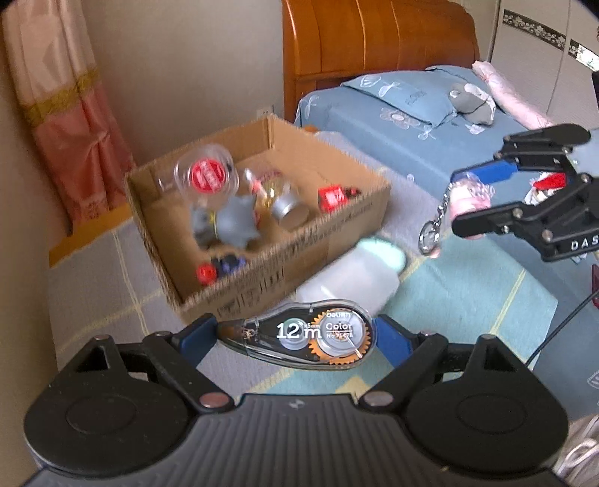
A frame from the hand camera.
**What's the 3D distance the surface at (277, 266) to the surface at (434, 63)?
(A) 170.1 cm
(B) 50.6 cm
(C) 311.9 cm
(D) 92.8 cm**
A

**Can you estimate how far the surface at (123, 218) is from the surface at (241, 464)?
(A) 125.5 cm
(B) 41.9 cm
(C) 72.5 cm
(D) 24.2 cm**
B

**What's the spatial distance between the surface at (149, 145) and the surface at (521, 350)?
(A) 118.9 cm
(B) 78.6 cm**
A

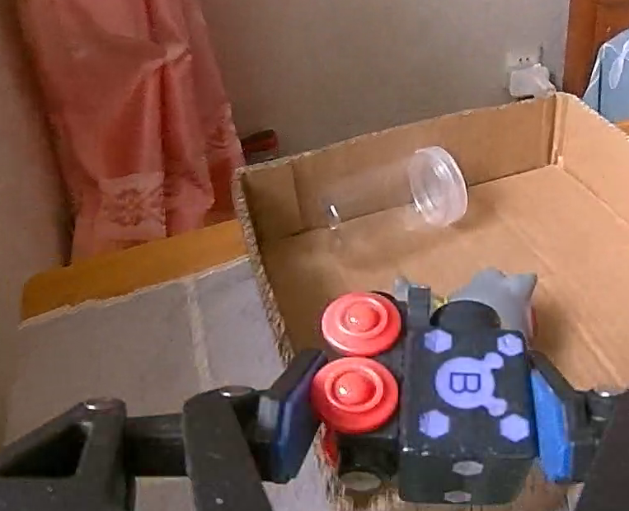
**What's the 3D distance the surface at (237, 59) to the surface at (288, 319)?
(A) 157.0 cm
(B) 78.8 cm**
B

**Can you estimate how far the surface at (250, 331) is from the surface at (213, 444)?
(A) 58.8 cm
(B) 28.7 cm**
B

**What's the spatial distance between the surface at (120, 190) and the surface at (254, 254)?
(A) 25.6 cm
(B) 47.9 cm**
B

